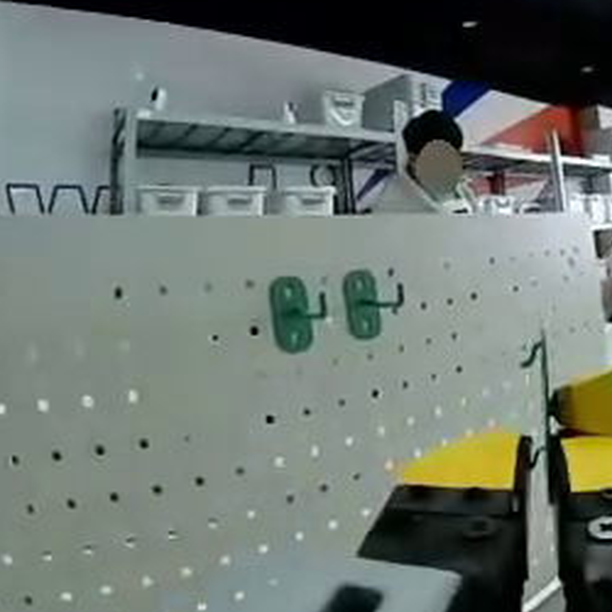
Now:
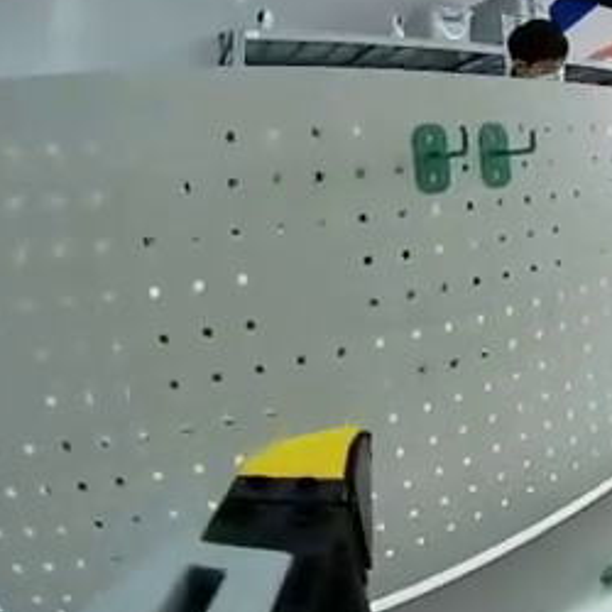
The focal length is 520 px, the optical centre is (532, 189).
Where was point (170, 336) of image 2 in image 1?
[37, 504]
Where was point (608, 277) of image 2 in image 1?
[494, 418]
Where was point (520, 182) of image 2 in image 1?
[390, 332]
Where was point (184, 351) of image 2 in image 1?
[54, 519]
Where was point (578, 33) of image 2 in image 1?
[470, 118]
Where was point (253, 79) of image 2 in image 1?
[94, 229]
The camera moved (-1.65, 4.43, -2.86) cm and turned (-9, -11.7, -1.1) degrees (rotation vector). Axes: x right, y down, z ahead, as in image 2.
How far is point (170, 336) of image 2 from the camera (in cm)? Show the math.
Match in image 1: (37, 504)
Lens distortion: too large to triangulate
Depth ≈ 21.5 cm
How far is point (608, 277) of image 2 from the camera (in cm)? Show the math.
Match in image 1: (494, 418)
Lens distortion: too large to triangulate
Depth ≈ 43.5 cm
